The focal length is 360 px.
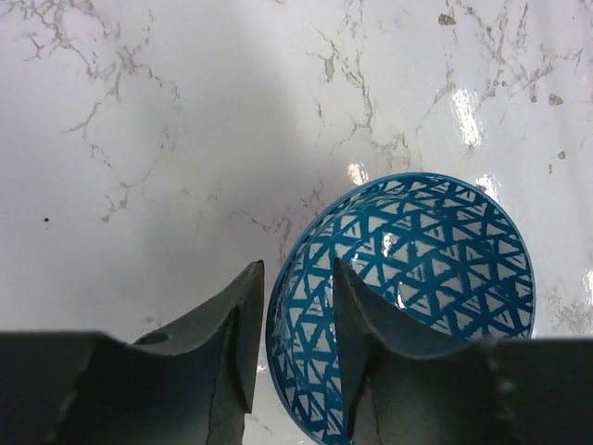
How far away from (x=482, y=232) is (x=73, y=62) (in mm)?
191

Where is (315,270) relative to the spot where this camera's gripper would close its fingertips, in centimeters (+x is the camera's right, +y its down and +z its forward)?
(0.8, 0.3, 2.4)

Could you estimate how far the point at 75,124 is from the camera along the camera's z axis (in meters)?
0.156

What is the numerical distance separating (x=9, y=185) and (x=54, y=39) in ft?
0.212

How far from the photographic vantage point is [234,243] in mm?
178

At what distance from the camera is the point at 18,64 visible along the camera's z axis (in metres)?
0.149

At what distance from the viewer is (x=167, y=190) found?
168 millimetres

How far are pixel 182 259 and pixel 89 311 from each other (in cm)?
4.8

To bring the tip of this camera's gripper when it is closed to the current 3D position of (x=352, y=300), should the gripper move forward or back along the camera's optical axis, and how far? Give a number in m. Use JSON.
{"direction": "back", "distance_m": 0.050}

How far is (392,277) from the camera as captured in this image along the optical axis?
19.0 cm

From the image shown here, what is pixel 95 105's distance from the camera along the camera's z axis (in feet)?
0.516

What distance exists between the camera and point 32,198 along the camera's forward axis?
0.155 m

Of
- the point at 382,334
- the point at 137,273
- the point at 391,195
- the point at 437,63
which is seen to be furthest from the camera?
the point at 437,63

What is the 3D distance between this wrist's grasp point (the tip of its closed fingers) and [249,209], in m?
0.045

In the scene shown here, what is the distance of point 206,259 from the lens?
0.576 ft

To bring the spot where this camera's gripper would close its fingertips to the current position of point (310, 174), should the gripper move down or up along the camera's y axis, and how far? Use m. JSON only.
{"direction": "up", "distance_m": 0.043}

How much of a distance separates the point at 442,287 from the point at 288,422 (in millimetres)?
110

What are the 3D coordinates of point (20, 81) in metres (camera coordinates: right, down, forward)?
(-0.117, -0.060, 0.150)

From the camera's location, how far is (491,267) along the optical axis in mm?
165

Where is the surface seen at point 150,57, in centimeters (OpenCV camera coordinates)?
(-6.8, -7.4, 16.1)

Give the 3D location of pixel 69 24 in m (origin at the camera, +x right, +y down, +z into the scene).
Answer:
(-0.098, -0.084, 0.152)

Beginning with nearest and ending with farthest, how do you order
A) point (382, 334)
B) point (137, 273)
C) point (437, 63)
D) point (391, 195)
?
point (382, 334), point (391, 195), point (137, 273), point (437, 63)

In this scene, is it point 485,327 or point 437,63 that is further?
point 437,63

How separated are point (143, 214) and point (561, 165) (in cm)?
24.2

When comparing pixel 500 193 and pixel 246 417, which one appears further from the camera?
pixel 500 193

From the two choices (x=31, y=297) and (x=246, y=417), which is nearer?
(x=246, y=417)

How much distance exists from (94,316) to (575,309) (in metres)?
0.286
